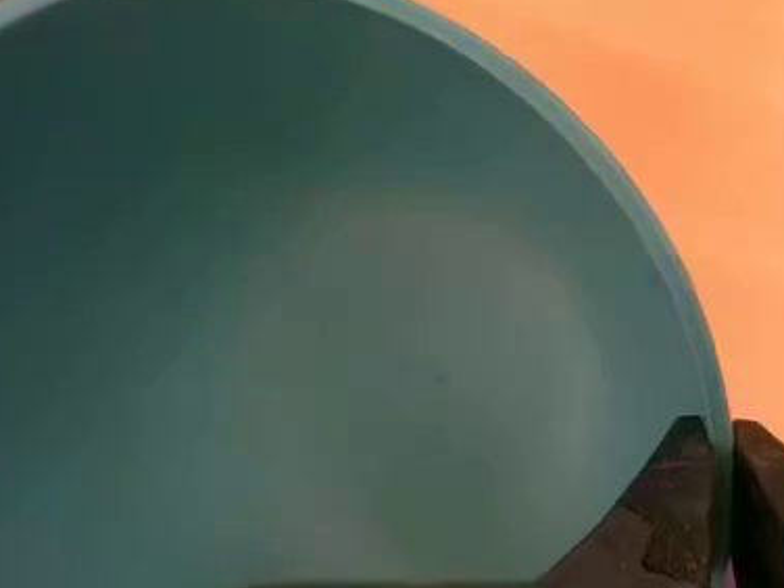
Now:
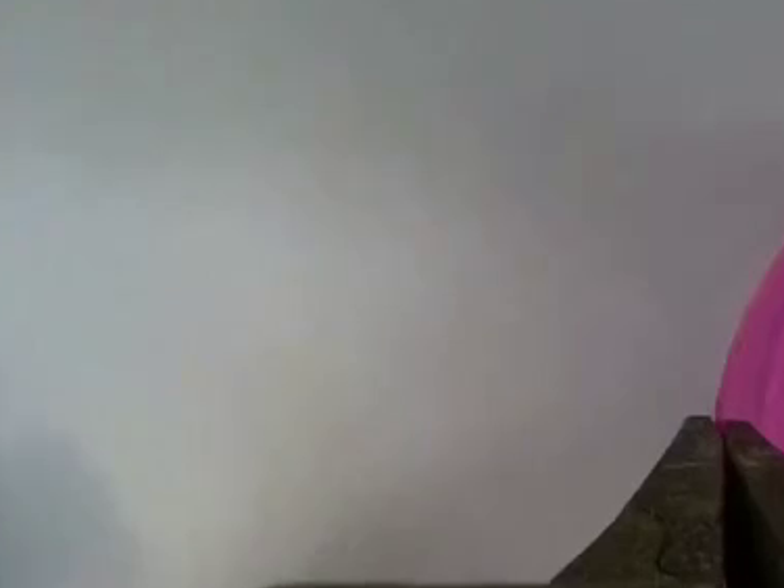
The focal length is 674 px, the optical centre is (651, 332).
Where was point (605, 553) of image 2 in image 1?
on the gripper
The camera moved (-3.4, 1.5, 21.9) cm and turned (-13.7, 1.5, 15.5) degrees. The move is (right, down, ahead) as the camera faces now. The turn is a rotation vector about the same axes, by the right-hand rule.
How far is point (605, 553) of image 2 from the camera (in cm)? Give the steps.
Match in image 1: it moves with the camera, so can't triangulate
Depth ≈ 6.4 cm
